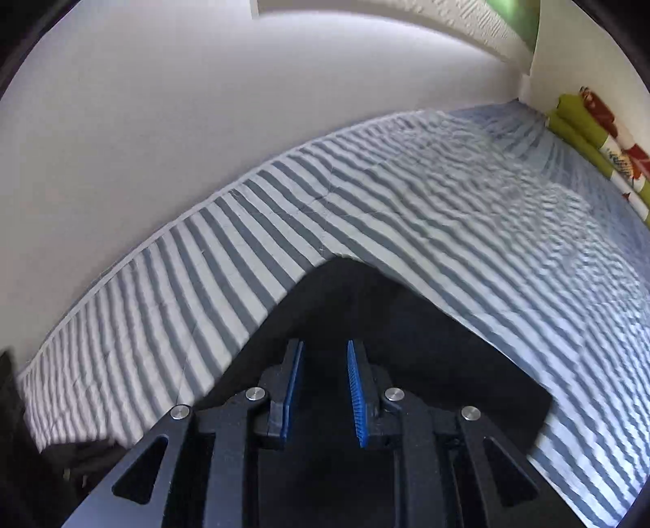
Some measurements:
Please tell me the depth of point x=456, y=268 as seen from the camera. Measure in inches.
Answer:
~8.2 in.
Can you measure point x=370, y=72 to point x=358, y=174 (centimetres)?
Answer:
~21.0 cm.
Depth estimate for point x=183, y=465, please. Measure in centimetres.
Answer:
~3.9 cm.
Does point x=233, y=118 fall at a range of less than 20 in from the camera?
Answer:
Yes.
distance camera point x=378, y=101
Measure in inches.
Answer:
~13.9 in.
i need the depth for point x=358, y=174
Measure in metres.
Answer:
~0.283 m.
